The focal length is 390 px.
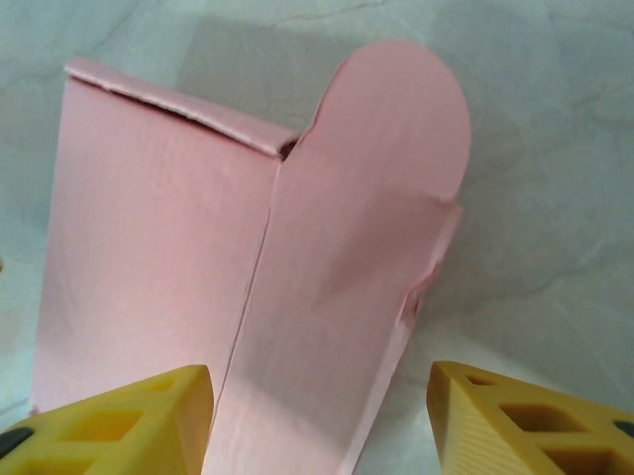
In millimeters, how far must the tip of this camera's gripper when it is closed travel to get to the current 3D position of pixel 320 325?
16

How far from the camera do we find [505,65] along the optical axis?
9.8 centimetres

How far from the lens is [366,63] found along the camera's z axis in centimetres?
11.2

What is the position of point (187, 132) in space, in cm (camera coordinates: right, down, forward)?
(-3.5, -3.0, 10.8)

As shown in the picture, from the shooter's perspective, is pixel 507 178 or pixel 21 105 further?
pixel 21 105

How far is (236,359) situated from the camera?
0.106 meters

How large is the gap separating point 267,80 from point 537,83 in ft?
0.281

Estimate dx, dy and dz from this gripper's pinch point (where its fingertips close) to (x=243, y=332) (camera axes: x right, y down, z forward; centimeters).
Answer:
(-2.0, -1.0, 1.1)

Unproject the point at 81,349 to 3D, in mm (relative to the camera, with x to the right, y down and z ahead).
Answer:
(-89, 43, 148)

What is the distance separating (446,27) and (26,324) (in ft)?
1.014

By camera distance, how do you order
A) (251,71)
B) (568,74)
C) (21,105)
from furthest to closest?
1. (21,105)
2. (251,71)
3. (568,74)

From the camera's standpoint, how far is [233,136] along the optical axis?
9.8 cm

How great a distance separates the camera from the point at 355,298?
0.085 metres

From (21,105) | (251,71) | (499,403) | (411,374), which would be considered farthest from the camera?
(21,105)

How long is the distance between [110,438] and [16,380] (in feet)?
0.940

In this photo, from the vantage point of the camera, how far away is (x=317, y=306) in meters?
0.089

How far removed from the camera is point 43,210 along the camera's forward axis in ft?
0.791

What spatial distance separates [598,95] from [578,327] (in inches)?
2.14

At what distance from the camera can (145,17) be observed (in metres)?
0.173

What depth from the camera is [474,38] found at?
0.332 feet

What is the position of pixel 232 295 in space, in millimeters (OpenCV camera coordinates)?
(-22, 15, 105)

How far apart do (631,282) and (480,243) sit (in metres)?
0.033

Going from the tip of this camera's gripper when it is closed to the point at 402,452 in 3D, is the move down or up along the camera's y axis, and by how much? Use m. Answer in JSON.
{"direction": "down", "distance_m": 0.032}

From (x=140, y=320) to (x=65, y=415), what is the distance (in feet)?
0.206

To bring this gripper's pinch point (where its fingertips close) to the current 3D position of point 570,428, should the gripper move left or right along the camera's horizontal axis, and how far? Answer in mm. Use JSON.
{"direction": "right", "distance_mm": 42}

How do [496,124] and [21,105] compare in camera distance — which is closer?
[496,124]

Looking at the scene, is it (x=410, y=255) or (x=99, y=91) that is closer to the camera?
(x=410, y=255)
